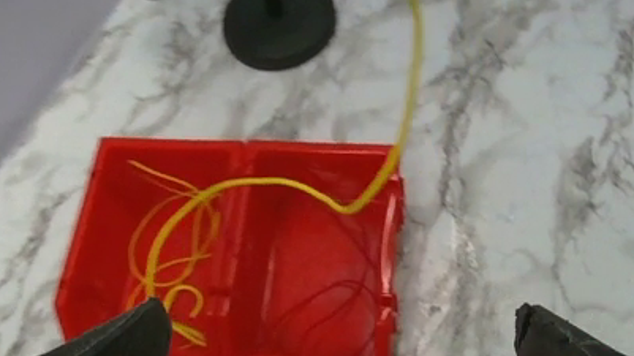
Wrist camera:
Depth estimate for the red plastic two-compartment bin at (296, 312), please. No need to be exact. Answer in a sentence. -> From the lens, the red plastic two-compartment bin is about 50 centimeters away.
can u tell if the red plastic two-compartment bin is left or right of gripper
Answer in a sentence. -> Relative to my fingers, the red plastic two-compartment bin is on my left.
